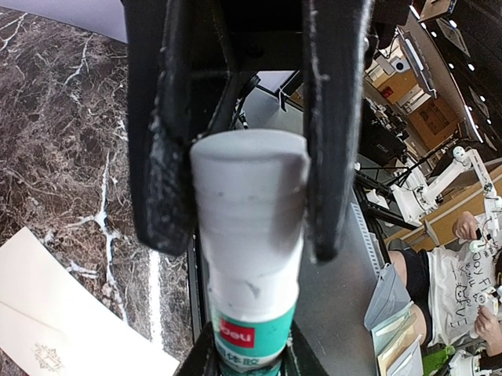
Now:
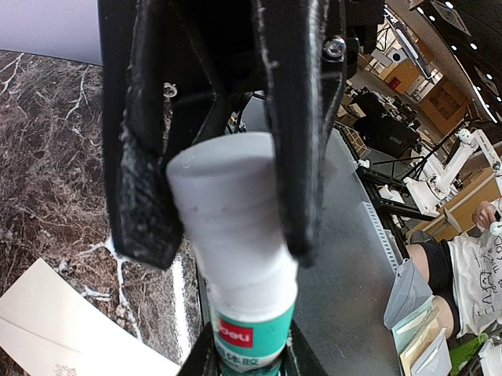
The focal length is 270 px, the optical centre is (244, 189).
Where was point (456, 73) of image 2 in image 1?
[449, 90]
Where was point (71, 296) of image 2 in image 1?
[56, 271]
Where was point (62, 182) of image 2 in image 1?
[55, 148]
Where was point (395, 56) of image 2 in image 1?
[399, 64]
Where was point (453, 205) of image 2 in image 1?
[433, 218]
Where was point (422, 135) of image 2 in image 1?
[408, 147]
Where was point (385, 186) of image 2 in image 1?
[373, 191]
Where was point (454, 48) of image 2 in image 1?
[451, 66]
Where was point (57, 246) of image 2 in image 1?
[44, 215]
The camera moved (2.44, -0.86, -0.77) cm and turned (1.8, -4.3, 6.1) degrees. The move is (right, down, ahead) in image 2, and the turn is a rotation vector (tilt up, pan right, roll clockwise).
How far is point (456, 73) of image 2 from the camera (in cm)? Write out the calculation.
Same point in image 1: (449, 90)
Lens distortion: too large to triangulate
Depth by eye ≈ 411.3 cm
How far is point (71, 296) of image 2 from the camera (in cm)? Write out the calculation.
Same point in image 1: (56, 271)
Lens distortion: too large to triangulate
Depth by eye ≈ 23.5 cm
